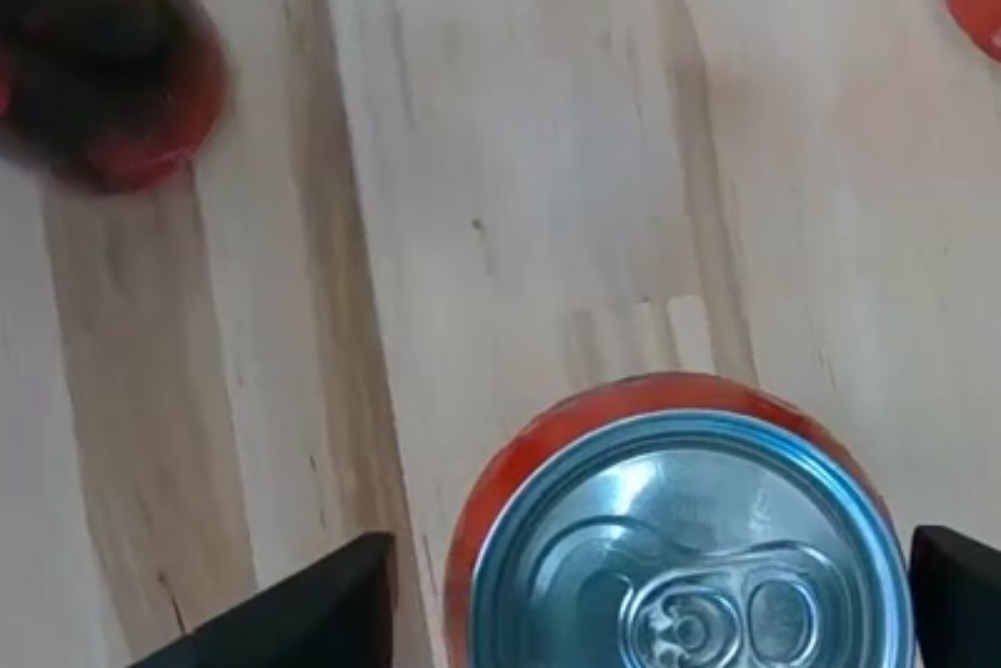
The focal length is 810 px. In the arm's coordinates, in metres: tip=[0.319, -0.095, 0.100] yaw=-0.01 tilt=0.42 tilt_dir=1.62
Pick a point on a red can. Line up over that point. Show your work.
Red can: pixel (684, 629)
Going straight down, the gripper lands at: (650, 573)
Offset right in the picture ≈ 0.003 m
Offset up in the picture ≈ -0.005 m
Picture right, in the arm's axes = (cos(yaw), sin(yaw)) = (cos(-0.01), sin(-0.01)) = (1.000, -0.010)
Picture up, in the arm's axes = (-sin(yaw), cos(yaw)) = (0.010, 1.000)
Move = offset right × picture right + offset up × picture up = 0.003 × (1.000, -0.010) + (-0.005) × (0.010, 1.000) = (0.003, -0.005) m
New position = tip + move = (0.319, -0.095) + (0.003, -0.005) = (0.322, -0.100) m
Distance to move = √(0.003² + (-0.005)²) = 0.006 m
Lined up already (within 0.02 m)? 0.006 < 0.02, so yes
